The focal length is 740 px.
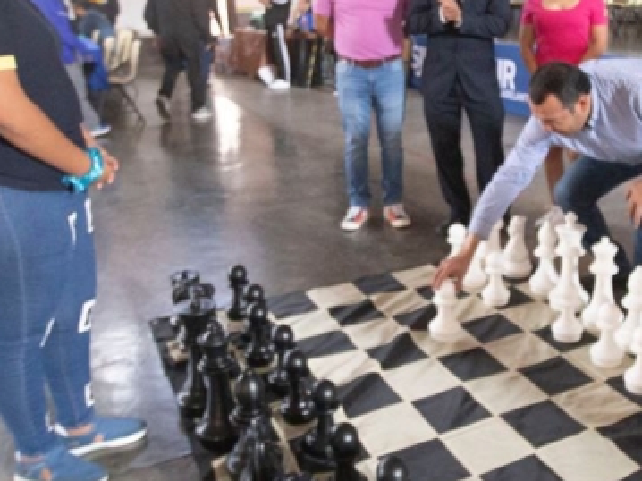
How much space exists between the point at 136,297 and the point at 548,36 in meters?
1.85

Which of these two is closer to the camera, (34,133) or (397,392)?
(34,133)

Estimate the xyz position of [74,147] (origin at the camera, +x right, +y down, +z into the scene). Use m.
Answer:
(-0.44, -0.18, 1.46)

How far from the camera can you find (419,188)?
3930 mm

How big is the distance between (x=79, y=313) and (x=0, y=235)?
0.33 meters

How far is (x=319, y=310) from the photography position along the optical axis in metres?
2.48

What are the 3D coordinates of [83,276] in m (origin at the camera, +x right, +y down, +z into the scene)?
(-0.48, 0.07, 1.69)

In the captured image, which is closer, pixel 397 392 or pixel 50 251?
pixel 50 251

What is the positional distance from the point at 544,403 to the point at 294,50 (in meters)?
6.92

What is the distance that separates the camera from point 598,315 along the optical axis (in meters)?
1.96

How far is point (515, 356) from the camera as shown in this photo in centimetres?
205

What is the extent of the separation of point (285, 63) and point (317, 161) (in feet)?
12.9

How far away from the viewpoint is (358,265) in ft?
9.55

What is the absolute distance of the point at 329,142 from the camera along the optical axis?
5.28m

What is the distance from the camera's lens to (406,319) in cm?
235

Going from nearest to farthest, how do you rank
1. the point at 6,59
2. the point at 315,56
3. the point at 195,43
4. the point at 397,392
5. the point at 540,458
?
1. the point at 6,59
2. the point at 540,458
3. the point at 397,392
4. the point at 195,43
5. the point at 315,56

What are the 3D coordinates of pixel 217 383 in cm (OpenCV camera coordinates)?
(-23, 33, 183)

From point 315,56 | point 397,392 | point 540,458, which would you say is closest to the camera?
point 540,458

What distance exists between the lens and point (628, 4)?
7.60m

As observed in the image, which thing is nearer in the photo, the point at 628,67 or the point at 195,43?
the point at 628,67

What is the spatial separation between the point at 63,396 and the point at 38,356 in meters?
0.20

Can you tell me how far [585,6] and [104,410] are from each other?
2.19m

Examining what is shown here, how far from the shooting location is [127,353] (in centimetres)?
240
